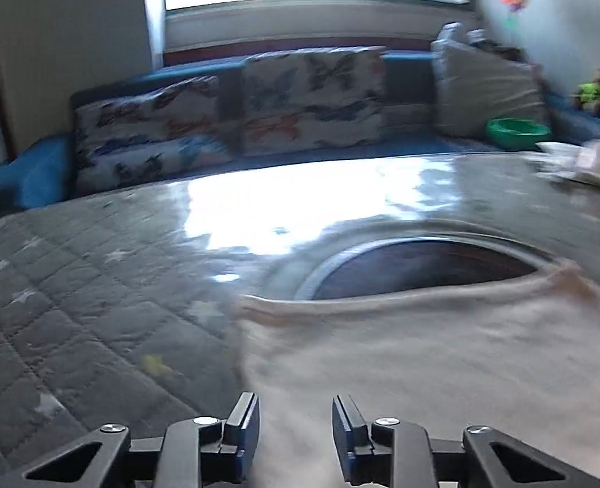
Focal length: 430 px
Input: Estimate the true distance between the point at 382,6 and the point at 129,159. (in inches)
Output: 73.4 in
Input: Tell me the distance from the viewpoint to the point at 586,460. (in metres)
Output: 0.165 m
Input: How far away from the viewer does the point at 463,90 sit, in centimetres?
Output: 180.1 cm
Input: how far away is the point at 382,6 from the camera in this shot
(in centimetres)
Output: 235.0 cm
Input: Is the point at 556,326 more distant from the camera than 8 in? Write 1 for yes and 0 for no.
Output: 1
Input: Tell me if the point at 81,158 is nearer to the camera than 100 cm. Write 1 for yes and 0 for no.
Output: 0
